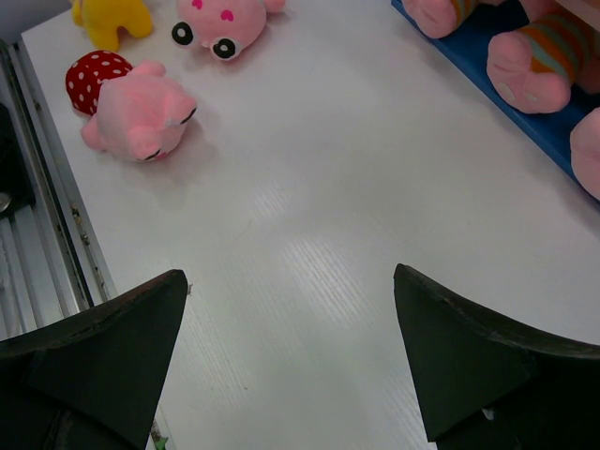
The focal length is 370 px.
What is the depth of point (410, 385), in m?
0.32
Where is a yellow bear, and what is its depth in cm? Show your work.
Position in the image: (100, 18)
Opposite edges: (80, 25), (152, 25)
Size in the image = 152 - 80 = 72 px
Real size ≈ 10.1 cm
Depth = focal length * real size / size in the image = 370 * 10.1 / 72 = 51.9 cm
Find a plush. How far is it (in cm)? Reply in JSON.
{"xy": [141, 110], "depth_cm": 39.2}
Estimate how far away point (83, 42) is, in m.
0.58
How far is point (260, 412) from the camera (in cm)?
32.8
